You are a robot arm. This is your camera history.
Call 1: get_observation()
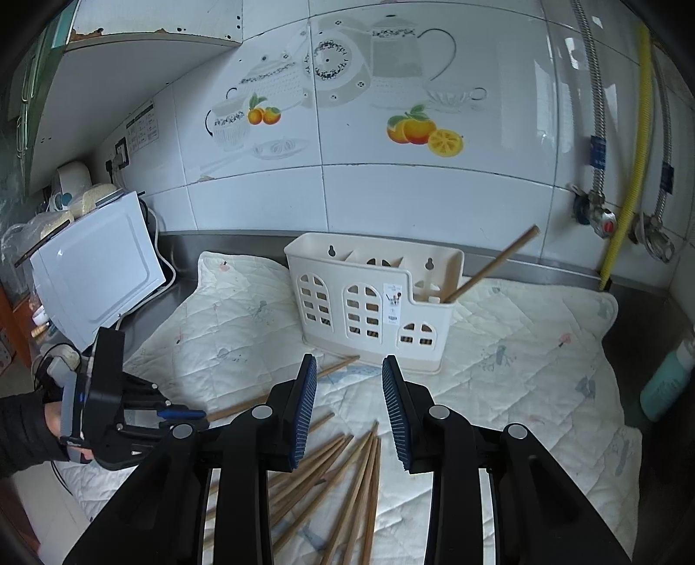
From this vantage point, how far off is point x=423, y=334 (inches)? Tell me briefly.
11.1 inches.

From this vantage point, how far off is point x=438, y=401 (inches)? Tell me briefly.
Approximately 10.8 inches.

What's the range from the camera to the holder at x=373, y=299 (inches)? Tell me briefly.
Roughly 10.8 inches.

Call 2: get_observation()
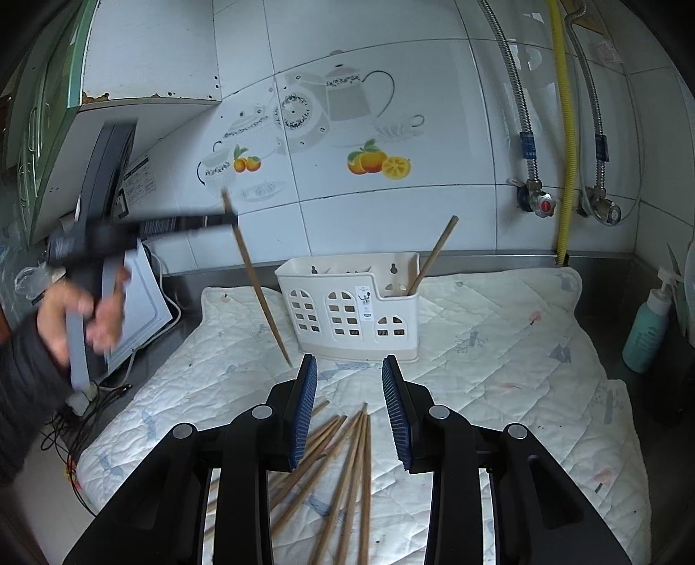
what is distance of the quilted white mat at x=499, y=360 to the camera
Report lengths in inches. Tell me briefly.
Looks like 12.7 inches.

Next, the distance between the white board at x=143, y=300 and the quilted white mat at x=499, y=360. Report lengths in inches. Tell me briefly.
Roughly 29.6 inches in a straight line.

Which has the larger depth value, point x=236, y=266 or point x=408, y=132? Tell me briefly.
Point x=236, y=266 is the more distant one.

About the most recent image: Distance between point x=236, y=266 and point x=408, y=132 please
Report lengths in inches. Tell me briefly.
Approximately 17.1 inches.

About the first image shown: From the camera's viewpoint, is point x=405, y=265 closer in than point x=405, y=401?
No.

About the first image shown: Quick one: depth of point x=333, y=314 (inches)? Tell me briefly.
About 12.3 inches.

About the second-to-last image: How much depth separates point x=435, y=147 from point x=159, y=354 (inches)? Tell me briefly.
2.6 inches behind.

